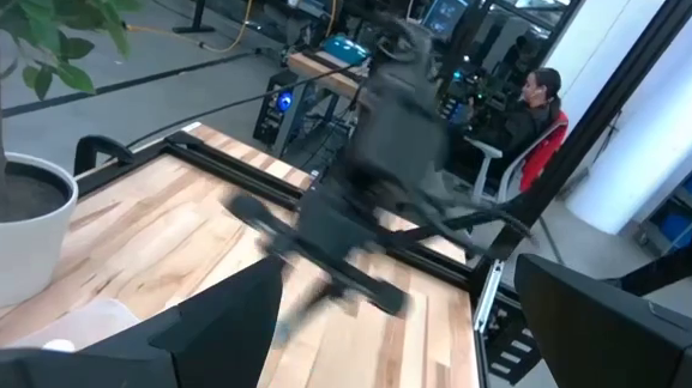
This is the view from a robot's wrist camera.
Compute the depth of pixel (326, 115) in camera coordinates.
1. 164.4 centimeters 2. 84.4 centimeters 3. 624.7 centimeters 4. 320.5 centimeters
4.
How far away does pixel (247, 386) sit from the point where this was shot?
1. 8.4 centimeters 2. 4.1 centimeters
1.
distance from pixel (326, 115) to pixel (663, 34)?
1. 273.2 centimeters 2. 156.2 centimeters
1.
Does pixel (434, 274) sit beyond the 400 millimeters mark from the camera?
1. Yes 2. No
1.
